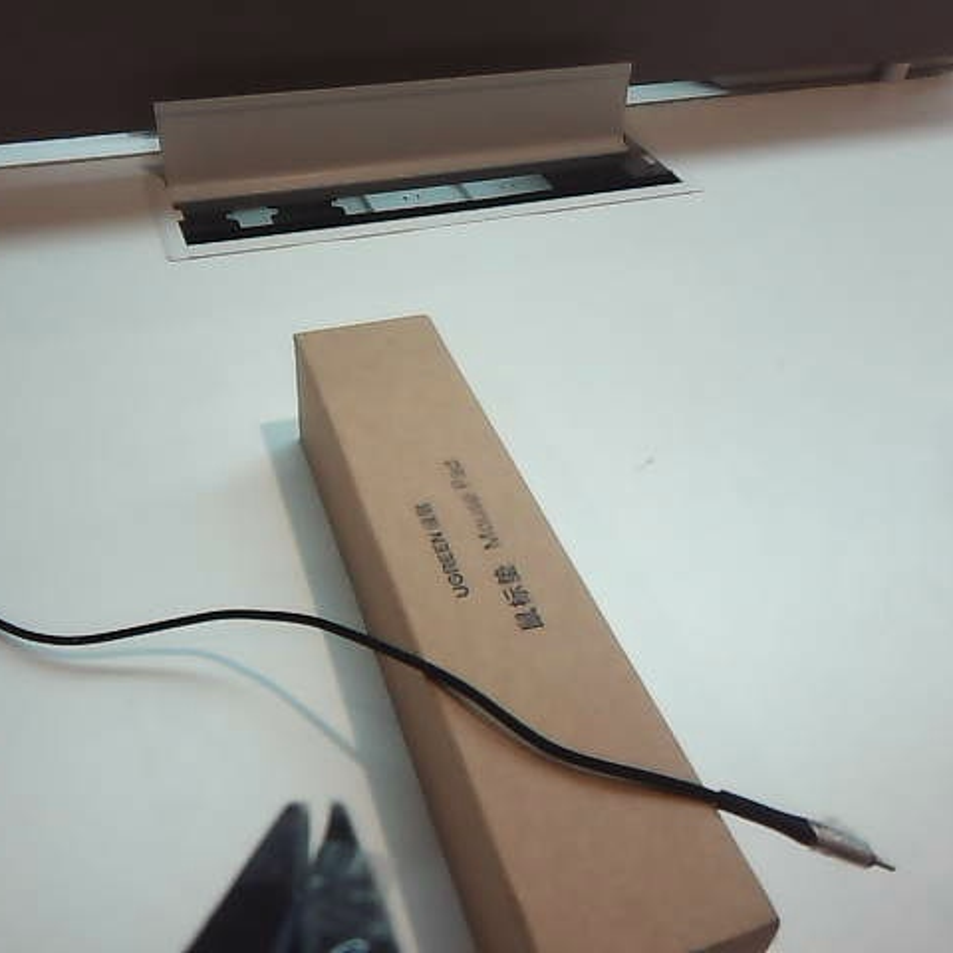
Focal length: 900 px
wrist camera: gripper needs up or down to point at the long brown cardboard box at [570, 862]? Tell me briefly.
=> Shift down.
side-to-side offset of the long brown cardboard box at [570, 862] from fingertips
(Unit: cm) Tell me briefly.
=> Maybe 5.3 cm to the right.
